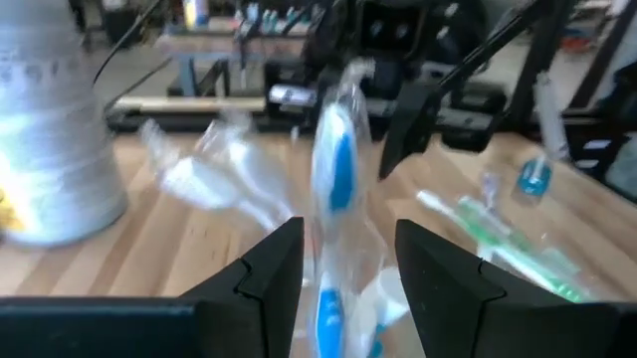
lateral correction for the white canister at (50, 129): 228 mm left.
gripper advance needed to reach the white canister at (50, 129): 158 mm.
